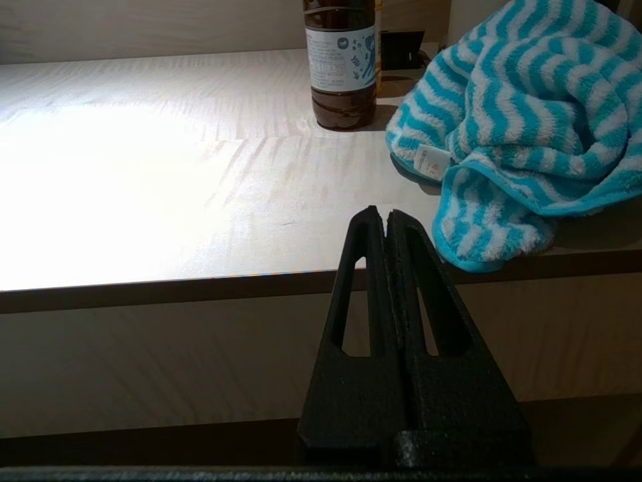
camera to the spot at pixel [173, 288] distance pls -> about 11.1 in
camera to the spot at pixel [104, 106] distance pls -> about 21.2 in
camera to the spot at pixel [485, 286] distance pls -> about 10.9 in
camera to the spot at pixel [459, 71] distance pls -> about 12.4 in
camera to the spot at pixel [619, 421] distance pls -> about 16.7 in
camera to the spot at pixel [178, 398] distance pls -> about 13.9 in
